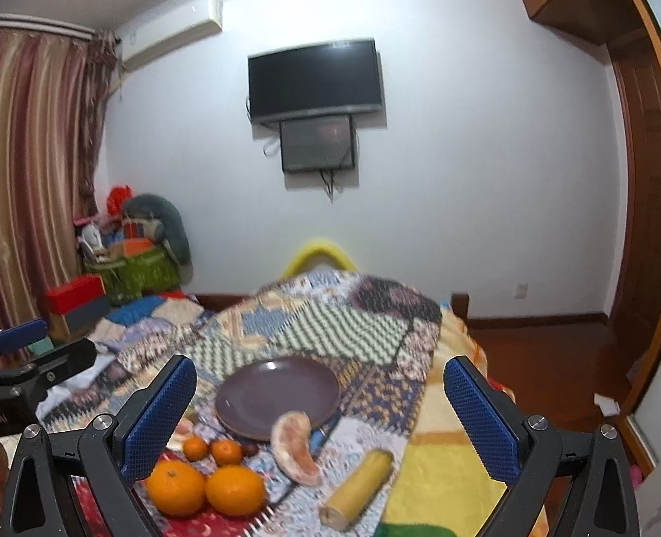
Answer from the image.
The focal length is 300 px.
Estimate the distance from the camera to the wooden floor. Report lengths in meters. Roughly is fine. Roughly 1.2 m.
What is the distance between point (372,495) and point (198,300), measured point to point, in meters? Roughly is fine. Estimated: 1.1 m.
Report the depth value at the empty purple plate. Report lengths in meters. Roughly is fine. Roughly 0.4 m.
does the camera sit more than 3 m from point (228,259) Nope
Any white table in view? Nope
